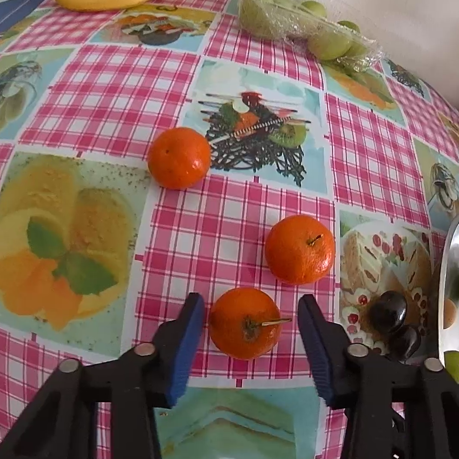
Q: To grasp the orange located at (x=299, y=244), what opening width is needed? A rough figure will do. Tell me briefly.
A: I'd say 4 centimetres.
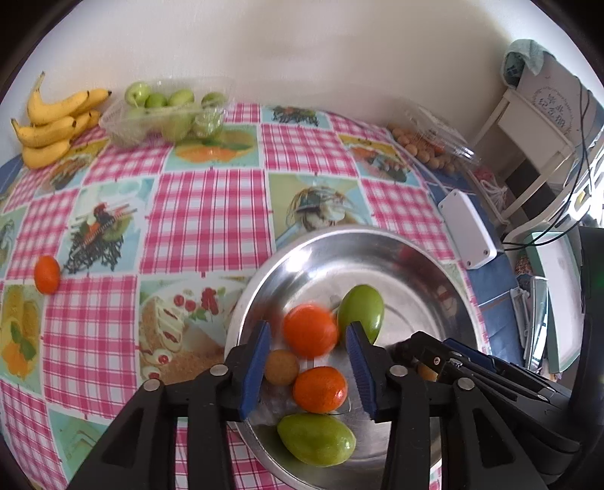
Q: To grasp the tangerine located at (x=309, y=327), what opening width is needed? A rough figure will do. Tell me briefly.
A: I'd say 4 centimetres.
